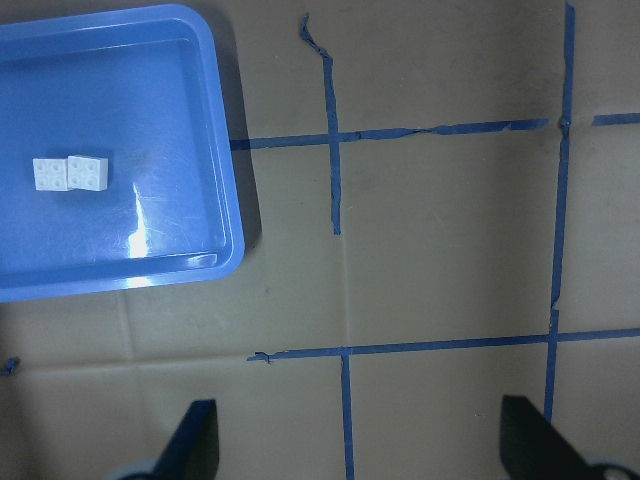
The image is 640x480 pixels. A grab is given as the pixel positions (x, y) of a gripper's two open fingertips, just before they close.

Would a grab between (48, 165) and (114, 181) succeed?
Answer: No

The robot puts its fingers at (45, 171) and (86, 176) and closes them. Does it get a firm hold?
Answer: No

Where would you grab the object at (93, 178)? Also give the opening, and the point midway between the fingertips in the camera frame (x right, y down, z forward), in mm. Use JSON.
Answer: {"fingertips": [[71, 145], [77, 199]], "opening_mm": 55, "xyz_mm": [-256, -70, 482]}

